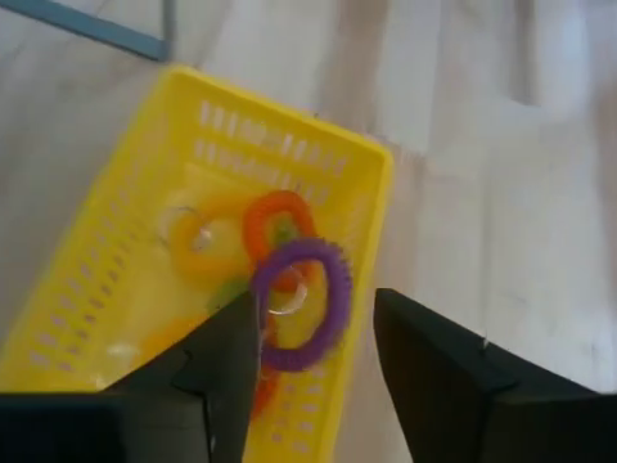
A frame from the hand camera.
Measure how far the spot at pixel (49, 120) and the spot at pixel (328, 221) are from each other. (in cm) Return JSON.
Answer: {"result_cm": 16.2}
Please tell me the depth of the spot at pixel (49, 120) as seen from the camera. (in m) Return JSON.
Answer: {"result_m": 0.217}
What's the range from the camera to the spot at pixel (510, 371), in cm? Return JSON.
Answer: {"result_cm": 6.6}
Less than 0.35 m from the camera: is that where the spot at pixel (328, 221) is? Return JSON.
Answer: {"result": true}
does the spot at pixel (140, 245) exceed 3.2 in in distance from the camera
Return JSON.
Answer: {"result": true}
